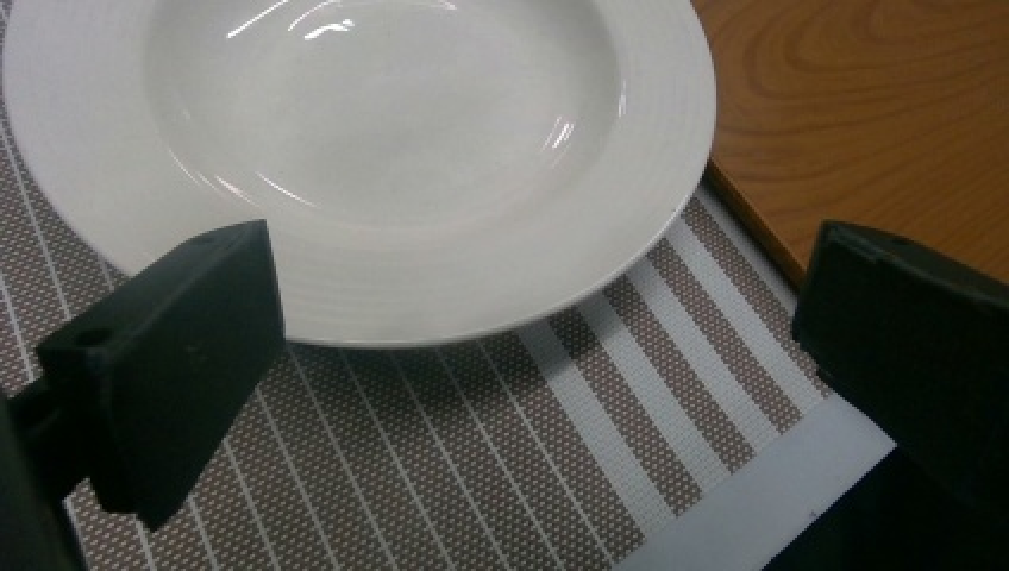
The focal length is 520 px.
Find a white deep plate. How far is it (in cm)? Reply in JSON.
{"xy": [460, 141], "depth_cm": 18.5}
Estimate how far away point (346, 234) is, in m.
0.16
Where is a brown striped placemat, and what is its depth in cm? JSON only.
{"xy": [510, 450], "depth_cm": 15.4}
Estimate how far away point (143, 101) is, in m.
0.15
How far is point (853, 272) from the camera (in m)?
0.07
